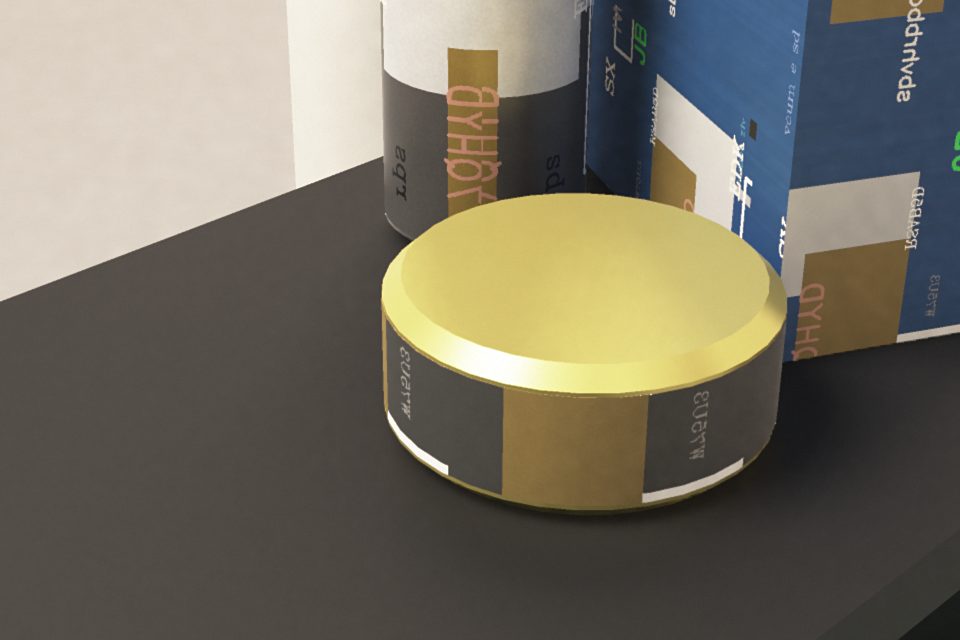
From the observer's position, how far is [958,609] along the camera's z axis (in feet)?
2.214

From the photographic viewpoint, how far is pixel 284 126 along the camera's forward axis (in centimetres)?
375.0

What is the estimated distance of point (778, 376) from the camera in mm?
364

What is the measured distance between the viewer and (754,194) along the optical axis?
39.8 cm

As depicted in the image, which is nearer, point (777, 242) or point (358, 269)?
point (777, 242)

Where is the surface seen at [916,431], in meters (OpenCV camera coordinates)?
(0.094, 0.024, 0.379)

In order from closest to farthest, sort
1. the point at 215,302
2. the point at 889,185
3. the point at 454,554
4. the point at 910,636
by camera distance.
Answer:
1. the point at 454,554
2. the point at 889,185
3. the point at 215,302
4. the point at 910,636

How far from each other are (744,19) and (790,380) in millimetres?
82

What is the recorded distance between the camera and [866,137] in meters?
0.381

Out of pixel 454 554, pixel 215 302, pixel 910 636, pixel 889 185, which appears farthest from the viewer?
pixel 910 636

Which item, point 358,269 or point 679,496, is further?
point 358,269

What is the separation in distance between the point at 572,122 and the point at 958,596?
1.063 ft

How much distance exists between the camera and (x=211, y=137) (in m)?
3.696

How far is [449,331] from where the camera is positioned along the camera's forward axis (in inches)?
13.59

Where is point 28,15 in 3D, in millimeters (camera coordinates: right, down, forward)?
(-1119, -755, 4357)

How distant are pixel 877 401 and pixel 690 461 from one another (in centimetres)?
6.5

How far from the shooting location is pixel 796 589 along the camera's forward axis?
33.1 cm

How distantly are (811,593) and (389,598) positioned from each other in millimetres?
79

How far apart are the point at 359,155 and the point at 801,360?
0.279 m

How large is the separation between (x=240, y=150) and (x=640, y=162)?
3.237m

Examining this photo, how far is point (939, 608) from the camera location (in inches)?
26.83

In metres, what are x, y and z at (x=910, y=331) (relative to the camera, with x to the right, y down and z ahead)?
(0.101, 0.003, 0.411)

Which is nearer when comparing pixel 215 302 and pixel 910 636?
pixel 215 302
